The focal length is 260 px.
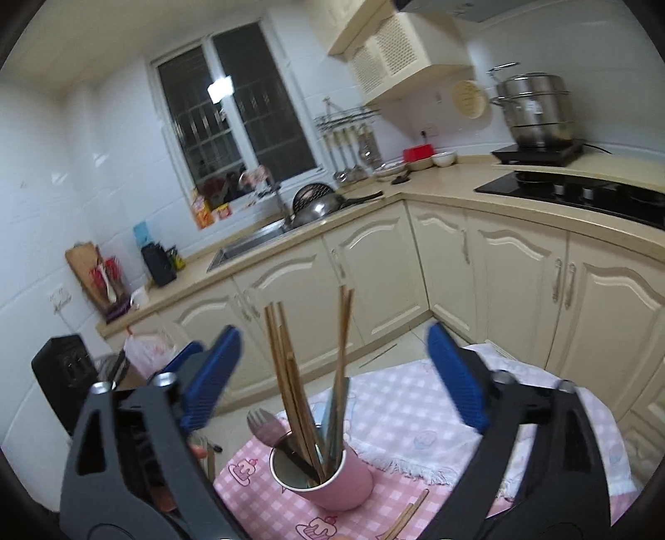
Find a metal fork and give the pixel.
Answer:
(262, 424)

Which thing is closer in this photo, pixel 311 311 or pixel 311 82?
pixel 311 311

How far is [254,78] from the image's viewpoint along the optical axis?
137.8 cm

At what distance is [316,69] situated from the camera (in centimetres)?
139.6

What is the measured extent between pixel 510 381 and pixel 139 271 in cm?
174.2

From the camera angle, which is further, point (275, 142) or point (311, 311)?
point (275, 142)

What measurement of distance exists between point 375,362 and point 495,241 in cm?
90.4

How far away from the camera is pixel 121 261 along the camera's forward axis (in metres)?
1.14

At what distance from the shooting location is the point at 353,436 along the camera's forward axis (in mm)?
293

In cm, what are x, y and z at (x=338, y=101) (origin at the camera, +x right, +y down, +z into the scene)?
(2.7, -103.3, 149.9)

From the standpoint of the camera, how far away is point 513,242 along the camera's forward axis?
64.0cm

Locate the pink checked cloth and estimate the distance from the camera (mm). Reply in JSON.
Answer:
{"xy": [416, 399], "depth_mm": 315}

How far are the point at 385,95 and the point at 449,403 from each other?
162.7cm

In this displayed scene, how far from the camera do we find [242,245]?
4.505 feet

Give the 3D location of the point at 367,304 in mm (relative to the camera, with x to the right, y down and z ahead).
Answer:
(162, 246, 1272)

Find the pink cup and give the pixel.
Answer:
[333, 478]

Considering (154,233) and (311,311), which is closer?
(311,311)

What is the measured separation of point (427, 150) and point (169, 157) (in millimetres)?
1656

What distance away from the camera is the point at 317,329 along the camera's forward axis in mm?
1227

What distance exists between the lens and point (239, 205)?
1571 mm
